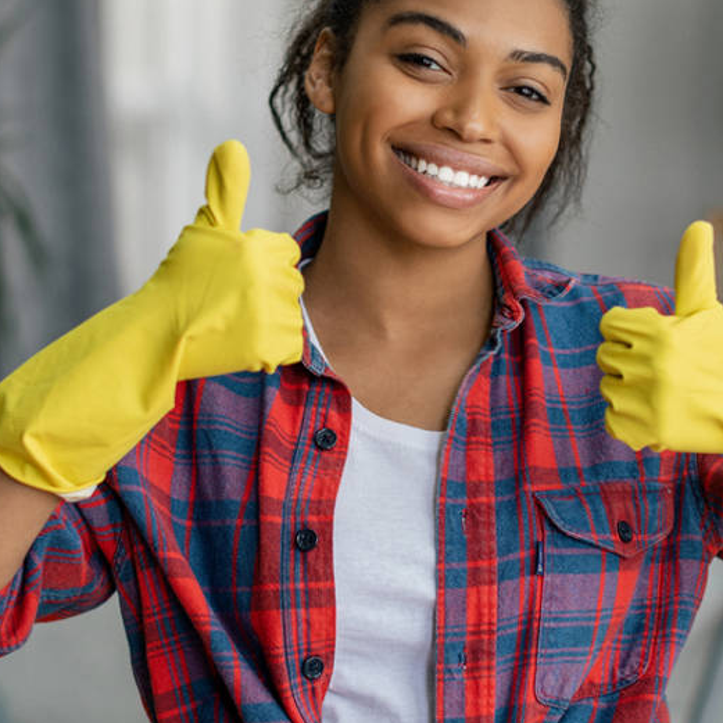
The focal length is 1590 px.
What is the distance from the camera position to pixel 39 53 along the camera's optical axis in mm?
3421

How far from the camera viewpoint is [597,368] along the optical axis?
1086mm

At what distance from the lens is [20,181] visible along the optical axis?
3412 millimetres

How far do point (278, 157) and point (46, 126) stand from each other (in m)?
0.50

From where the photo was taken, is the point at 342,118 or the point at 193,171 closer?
the point at 342,118

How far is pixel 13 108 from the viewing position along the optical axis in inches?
133

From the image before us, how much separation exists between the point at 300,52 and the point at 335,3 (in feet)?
0.33

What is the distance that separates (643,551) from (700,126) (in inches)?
133

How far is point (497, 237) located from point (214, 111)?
8.82 feet

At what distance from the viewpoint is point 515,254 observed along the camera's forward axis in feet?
3.70

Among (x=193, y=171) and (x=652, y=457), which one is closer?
(x=652, y=457)

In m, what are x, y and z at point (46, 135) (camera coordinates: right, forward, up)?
(-0.68, 3.46, 0.49)

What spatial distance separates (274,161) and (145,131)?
1.10 ft

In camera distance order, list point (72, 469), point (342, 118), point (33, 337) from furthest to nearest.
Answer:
1. point (33, 337)
2. point (342, 118)
3. point (72, 469)

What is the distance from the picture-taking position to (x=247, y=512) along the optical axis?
3.39 feet

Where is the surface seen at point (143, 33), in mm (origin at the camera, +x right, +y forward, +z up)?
(-500, 3660, 752)

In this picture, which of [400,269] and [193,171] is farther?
[193,171]

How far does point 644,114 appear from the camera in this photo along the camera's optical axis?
4261 millimetres

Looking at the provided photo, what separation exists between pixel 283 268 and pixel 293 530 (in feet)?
0.59

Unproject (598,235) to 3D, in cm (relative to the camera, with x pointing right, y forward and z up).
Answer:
(65, 430, 34)

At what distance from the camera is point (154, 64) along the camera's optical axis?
12.1ft

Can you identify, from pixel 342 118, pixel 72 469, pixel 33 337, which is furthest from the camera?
pixel 33 337

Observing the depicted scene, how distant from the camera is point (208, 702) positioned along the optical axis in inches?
40.7
